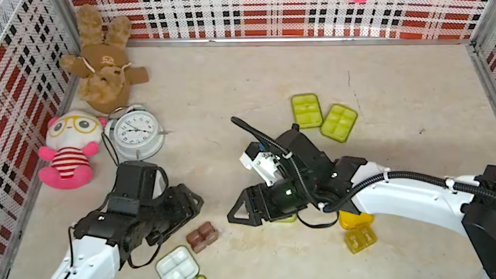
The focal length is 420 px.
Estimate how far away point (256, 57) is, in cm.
121.7
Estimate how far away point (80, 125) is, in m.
0.965
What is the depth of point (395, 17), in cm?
124.3
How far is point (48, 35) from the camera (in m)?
1.100
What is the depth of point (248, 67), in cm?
119.0
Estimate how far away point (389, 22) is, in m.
1.257
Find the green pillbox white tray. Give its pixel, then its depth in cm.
(337, 125), 103.3 cm
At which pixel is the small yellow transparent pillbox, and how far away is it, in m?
(357, 241), 0.851 m
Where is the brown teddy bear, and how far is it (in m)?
(104, 67), 1.043 m
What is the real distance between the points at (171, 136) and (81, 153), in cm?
21.1
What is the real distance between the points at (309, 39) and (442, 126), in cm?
45.8
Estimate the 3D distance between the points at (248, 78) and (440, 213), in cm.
72.0
